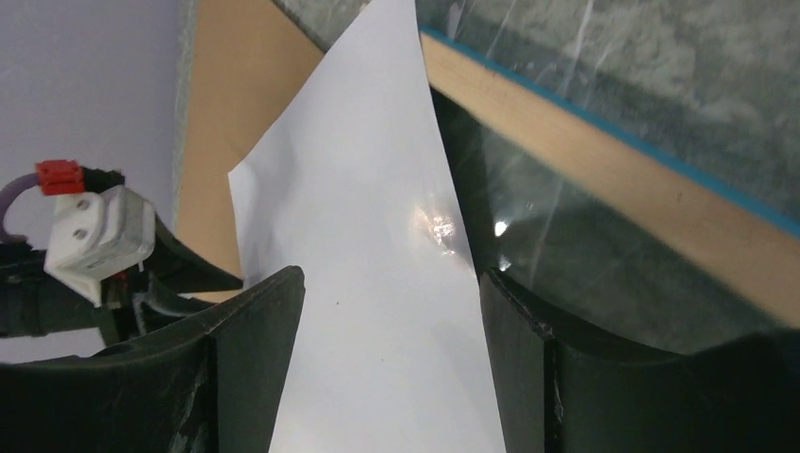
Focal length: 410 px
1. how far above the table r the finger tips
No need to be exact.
38 millimetres
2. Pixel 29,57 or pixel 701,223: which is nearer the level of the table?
pixel 701,223
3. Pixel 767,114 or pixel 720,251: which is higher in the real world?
pixel 720,251
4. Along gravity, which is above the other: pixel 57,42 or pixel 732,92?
pixel 57,42
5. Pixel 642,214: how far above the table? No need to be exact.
19 millimetres
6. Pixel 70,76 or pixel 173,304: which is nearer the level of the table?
pixel 173,304
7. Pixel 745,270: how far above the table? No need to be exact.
20 millimetres
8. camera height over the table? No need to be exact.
128 millimetres
